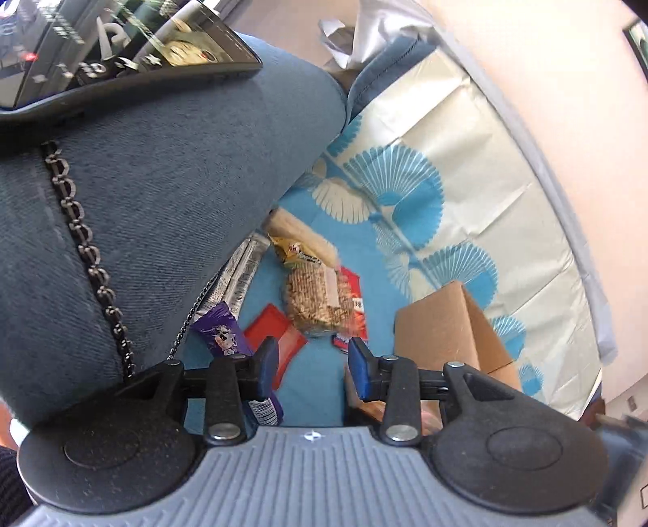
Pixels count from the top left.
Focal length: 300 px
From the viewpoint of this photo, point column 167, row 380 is 7.9 cm away.
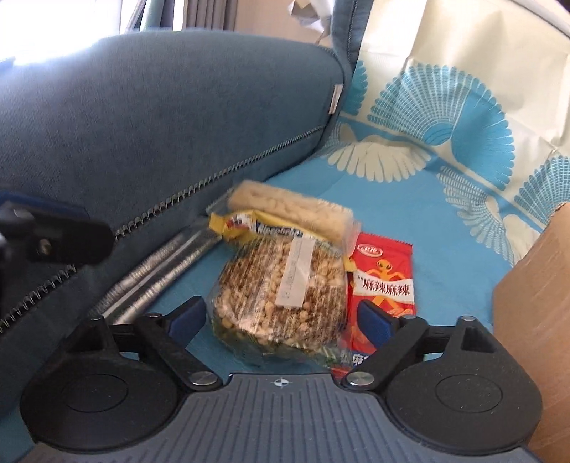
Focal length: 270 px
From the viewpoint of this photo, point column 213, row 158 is 21.4 cm away.
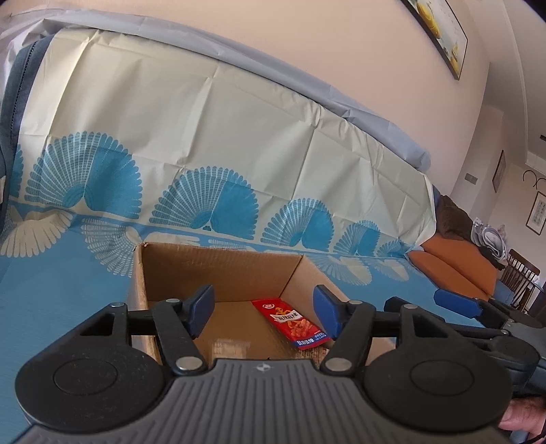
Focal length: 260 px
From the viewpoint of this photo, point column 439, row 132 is 118.4 cm away.
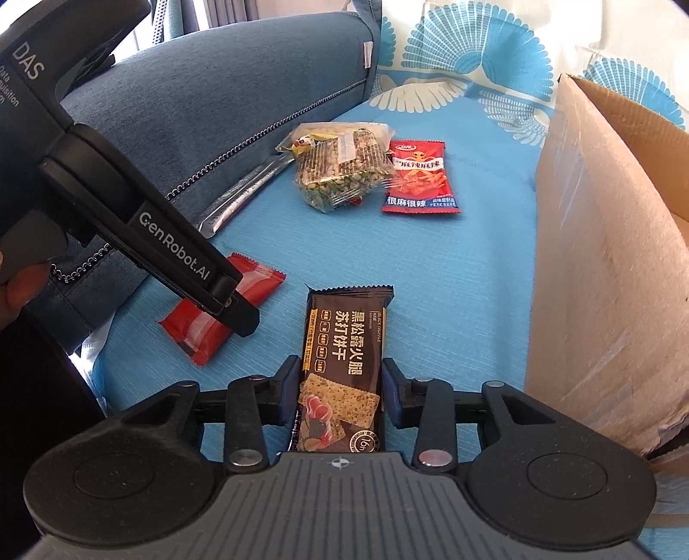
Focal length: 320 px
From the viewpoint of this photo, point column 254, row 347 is 18.5 cm away.
